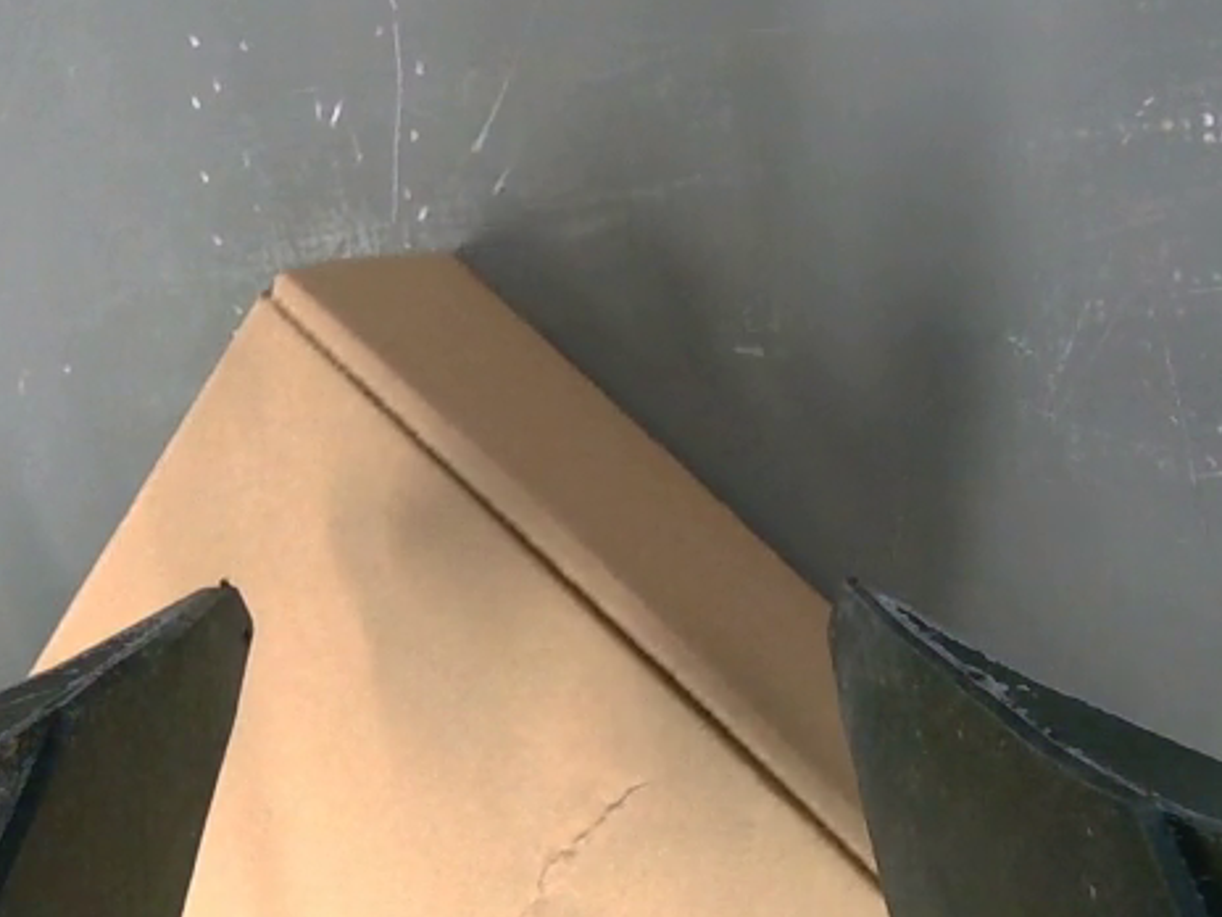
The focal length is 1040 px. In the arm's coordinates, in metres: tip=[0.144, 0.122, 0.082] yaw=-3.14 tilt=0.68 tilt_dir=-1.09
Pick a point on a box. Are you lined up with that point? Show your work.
Box: pixel (538, 839)
Spot straight below the gripper: (561, 583)
Gap right in the picture ~ -0.003 m
Gap up in the picture ~ -0.046 m
Picture right, in the arm's axes = (cos(yaw), sin(yaw)) = (cos(-3.14), sin(-3.14)) = (-1.000, -0.002)
Picture up, in the arm's axes = (-sin(yaw), cos(yaw)) = (0.002, -1.000)
Move = gap right * picture right + gap up * picture up = -0.003 * (-1.000, -0.002) + (-0.046) * (0.002, -1.000) = (0.003, 0.046) m
Target = tip + move = (0.144, 0.122) + (0.003, 0.046) = (0.147, 0.168) m
Distance to move = sqrt(0.003**2 + 0.046**2) = 0.046 m
Lined up (within 0.02 m)? 0.046 >= 0.02, so no
